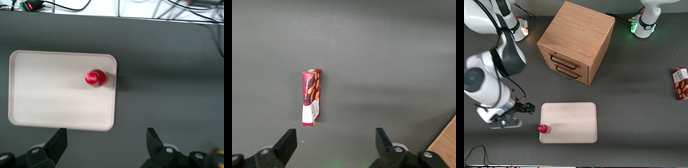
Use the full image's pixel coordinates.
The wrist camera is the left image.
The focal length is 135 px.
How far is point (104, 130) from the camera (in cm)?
48.4
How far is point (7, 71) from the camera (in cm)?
48.3
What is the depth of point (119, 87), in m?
0.48
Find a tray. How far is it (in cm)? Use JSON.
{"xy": [52, 102], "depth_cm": 48.5}
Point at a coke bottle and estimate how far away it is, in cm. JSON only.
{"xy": [95, 77], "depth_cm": 29.8}
